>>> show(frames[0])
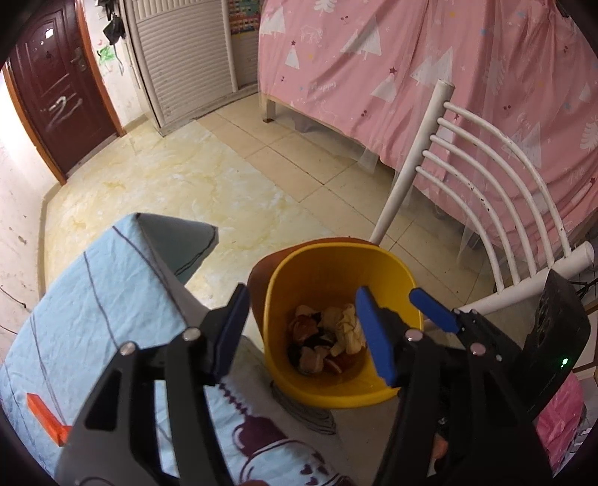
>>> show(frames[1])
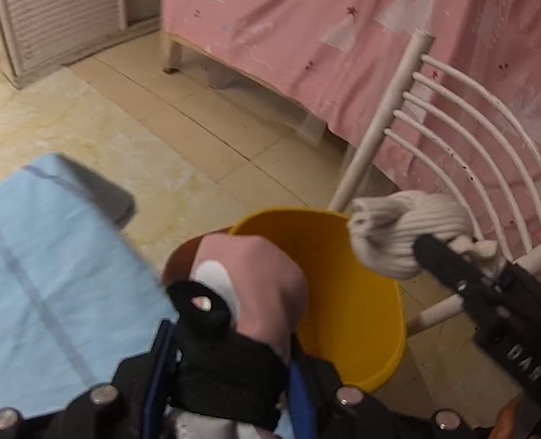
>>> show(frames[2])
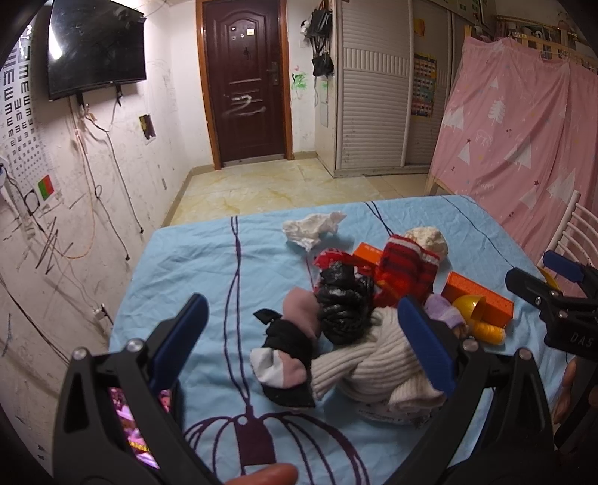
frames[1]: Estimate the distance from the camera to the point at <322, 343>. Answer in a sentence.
Its depth is about 20.5 inches.
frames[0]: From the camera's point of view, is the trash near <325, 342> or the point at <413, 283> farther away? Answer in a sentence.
That's the trash near <325, 342>.
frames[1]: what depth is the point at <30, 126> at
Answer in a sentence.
The point at <30, 126> sits about 49.6 inches away.
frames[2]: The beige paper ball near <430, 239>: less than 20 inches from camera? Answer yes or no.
yes
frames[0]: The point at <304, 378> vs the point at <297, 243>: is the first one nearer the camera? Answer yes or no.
yes
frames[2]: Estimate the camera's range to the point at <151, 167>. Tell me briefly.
53.9 inches or so.
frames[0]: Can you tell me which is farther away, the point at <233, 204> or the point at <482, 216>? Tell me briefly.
The point at <233, 204>.
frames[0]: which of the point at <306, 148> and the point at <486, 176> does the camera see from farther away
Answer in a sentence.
The point at <306, 148> is further.
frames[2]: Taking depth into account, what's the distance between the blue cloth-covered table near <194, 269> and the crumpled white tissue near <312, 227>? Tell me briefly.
Around 5.8 inches, point to point.
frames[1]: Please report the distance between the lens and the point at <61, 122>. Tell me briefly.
51.5 inches.
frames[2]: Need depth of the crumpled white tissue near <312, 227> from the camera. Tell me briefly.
10.6 inches from the camera.
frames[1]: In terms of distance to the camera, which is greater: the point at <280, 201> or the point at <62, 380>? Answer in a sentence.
The point at <280, 201> lies farther out.
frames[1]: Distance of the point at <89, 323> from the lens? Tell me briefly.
Roughly 7.1 inches.
